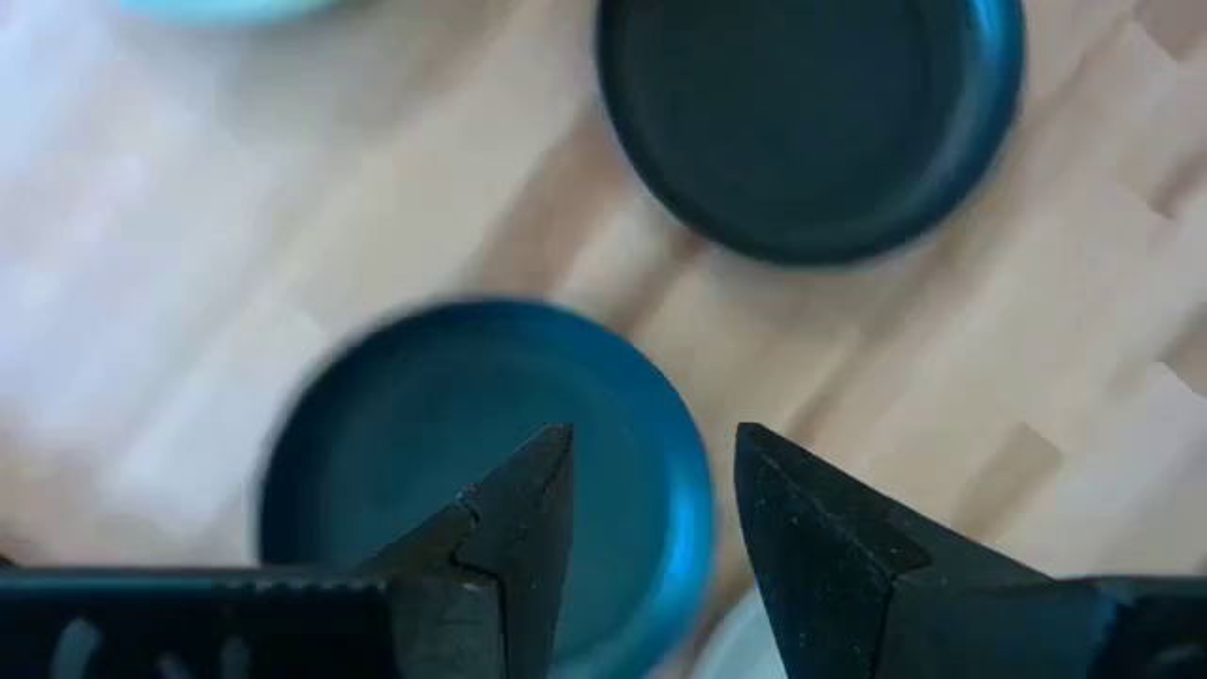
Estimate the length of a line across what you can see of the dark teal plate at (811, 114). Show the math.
Physical size ≈ 18.0 cm
Edge pixels: (617, 132), (1006, 132)
Size in pixels = 1006 - 617 = 389 px
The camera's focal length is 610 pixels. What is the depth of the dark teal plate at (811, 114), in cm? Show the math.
Depth = focal length * physical size / size in pixels = 610 * 18.0 / 389 = 28.2 cm
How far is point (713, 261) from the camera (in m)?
0.297
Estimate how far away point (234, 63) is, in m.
0.277
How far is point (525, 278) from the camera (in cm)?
29.0
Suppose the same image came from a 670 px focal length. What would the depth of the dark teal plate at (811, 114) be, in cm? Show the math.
Depth = focal length * physical size / size in pixels = 670 * 18.0 / 389 = 31.0 cm
